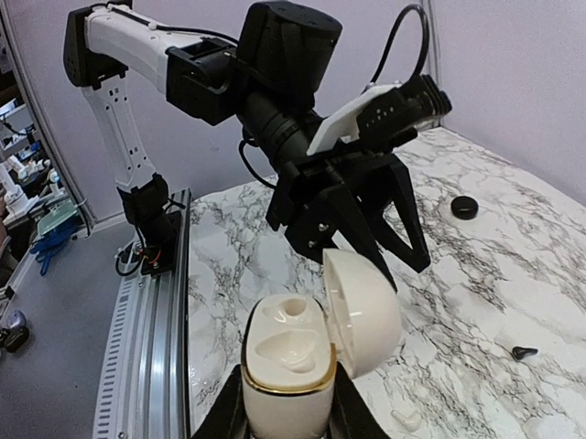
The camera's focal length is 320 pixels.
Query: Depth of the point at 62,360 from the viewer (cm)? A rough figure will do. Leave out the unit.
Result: 39
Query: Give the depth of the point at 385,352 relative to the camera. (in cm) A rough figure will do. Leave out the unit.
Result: 7
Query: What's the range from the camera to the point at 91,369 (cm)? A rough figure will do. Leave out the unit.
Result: 37
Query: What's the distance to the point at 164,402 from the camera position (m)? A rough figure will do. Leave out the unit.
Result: 0.31
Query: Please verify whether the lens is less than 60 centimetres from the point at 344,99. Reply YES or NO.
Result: NO.
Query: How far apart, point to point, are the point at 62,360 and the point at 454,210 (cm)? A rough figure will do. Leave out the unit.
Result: 69
